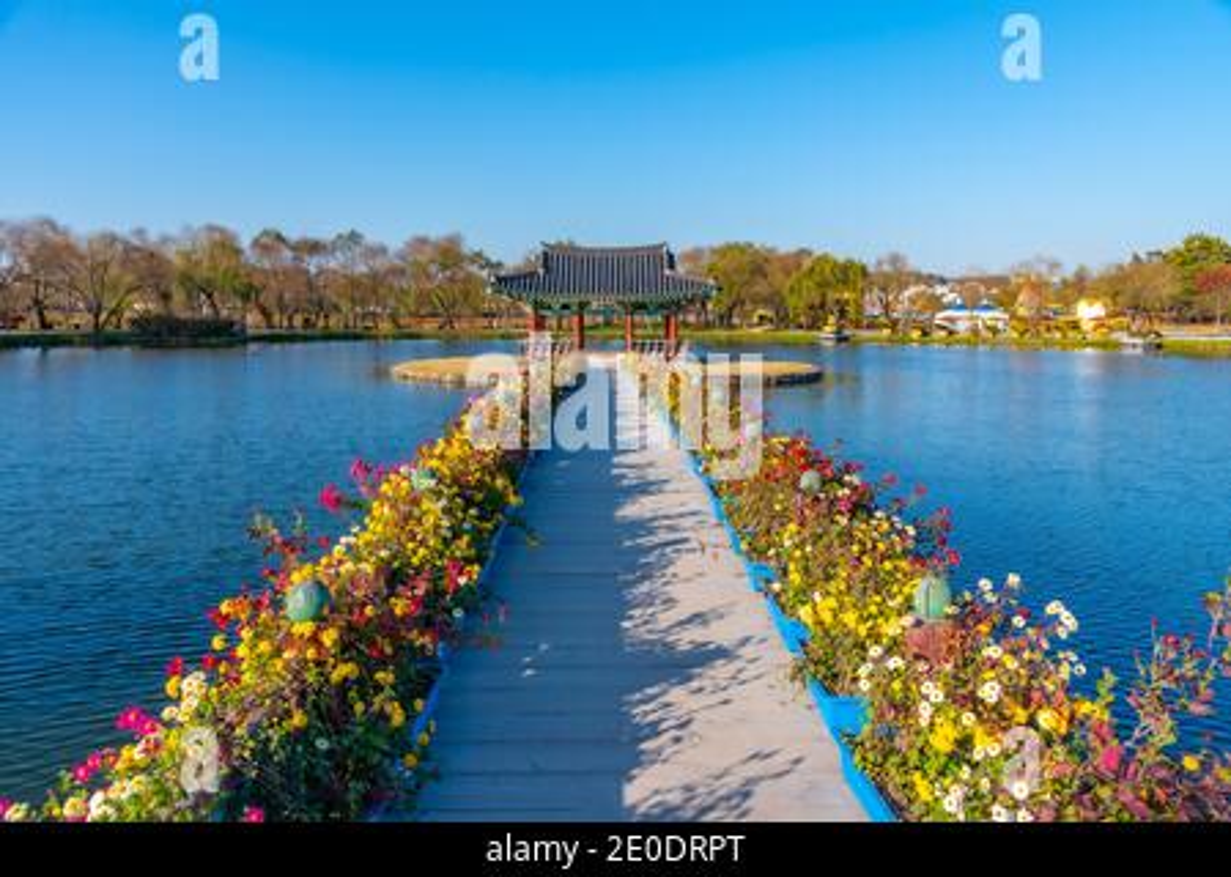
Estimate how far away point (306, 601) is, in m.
3.56
